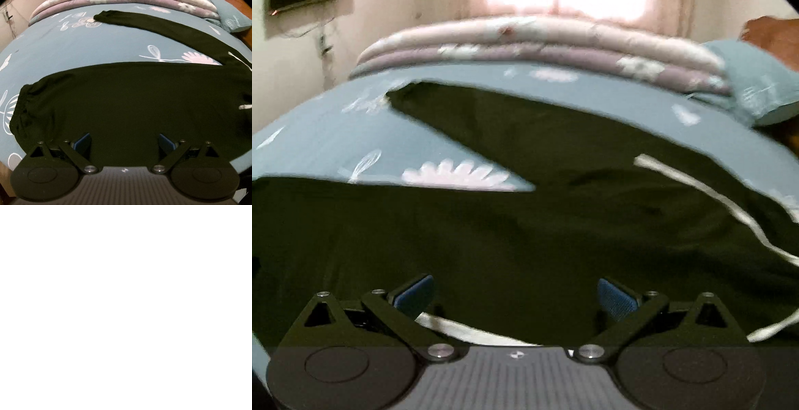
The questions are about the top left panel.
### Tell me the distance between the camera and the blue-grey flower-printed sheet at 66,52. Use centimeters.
Approx. 26.5 centimetres.

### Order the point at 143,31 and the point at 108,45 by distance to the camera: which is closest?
The point at 108,45.

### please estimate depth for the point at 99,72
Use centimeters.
Approx. 20.9 centimetres.

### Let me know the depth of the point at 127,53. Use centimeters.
Approx. 25.2 centimetres.

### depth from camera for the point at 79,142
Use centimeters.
Approx. 11.0 centimetres.

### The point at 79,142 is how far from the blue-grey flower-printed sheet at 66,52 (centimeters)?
Approx. 26.4 centimetres.

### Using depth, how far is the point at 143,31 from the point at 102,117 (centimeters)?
Approx. 31.7 centimetres.

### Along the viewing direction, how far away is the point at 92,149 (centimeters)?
Approx. 14.3 centimetres.

